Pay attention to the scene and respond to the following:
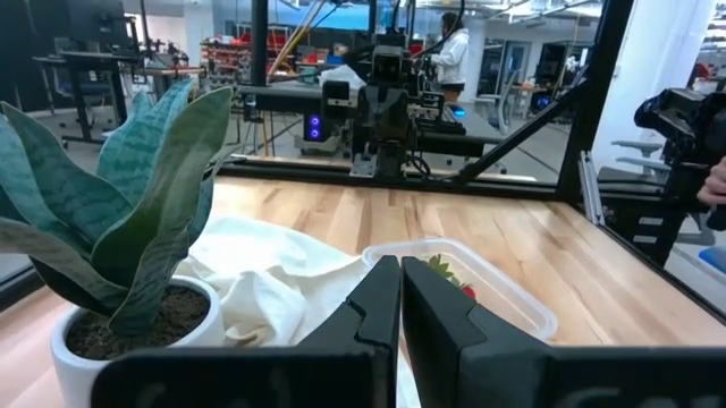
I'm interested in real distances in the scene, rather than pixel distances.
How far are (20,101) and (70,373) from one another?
4.758 meters

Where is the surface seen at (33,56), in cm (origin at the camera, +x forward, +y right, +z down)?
(345.7, -316.1, -144.0)

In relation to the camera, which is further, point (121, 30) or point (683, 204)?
point (121, 30)

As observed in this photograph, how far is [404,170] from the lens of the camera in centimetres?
75.1

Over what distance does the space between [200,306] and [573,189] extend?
0.722 metres

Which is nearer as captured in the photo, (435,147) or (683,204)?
(683,204)

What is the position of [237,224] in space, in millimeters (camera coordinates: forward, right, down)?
(438, -154, 21)

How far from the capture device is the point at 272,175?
75.5cm

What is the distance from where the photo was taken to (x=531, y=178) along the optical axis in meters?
0.807

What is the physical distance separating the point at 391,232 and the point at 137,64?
3.978m

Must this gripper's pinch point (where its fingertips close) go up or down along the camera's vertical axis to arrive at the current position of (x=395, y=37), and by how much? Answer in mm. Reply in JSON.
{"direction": "up", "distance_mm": 268}

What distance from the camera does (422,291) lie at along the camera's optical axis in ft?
0.263

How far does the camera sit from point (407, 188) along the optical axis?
0.746 meters

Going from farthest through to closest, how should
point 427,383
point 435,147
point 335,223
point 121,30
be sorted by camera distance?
point 121,30 > point 435,147 > point 335,223 > point 427,383

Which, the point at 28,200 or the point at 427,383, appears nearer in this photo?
the point at 427,383

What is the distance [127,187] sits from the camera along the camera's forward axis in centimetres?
25.2

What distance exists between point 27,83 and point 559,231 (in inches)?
188.33

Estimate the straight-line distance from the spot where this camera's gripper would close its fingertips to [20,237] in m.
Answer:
0.179

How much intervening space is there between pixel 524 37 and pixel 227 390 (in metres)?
4.800

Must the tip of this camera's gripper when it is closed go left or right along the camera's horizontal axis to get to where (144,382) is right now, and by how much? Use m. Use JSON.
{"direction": "left", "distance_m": 0.032}

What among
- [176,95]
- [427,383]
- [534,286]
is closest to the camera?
[427,383]

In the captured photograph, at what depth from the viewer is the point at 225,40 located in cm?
448.6

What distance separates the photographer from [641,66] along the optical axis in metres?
3.024

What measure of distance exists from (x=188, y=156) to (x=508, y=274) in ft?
1.367

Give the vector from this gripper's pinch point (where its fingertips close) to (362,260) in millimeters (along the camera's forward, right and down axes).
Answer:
(277, -14, 36)

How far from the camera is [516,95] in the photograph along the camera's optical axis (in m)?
4.158

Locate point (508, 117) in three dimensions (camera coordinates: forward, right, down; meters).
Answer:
(4.220, 1.643, -1.041)
